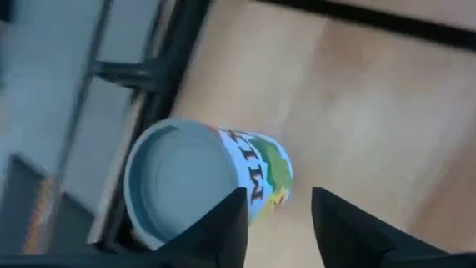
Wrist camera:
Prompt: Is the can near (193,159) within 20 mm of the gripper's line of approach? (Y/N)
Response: N.

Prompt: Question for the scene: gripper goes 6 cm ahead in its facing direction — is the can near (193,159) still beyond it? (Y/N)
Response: N.

